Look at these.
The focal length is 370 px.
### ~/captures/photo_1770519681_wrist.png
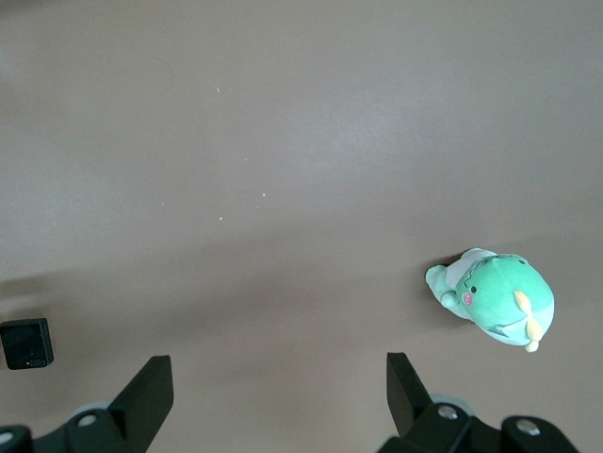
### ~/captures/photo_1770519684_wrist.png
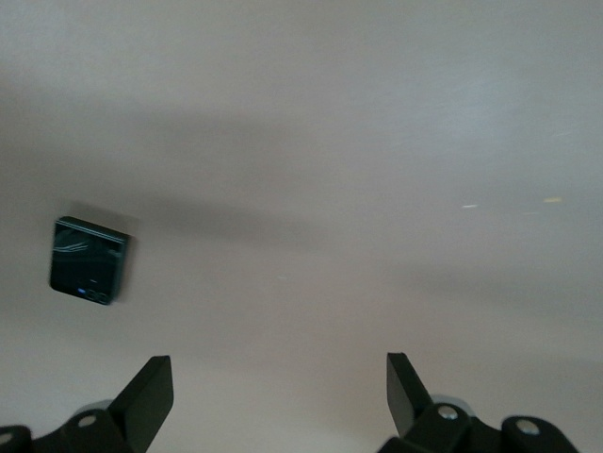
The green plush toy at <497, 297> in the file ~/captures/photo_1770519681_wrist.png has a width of 99 mm.
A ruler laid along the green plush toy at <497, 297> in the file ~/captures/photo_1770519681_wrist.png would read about 149 mm.
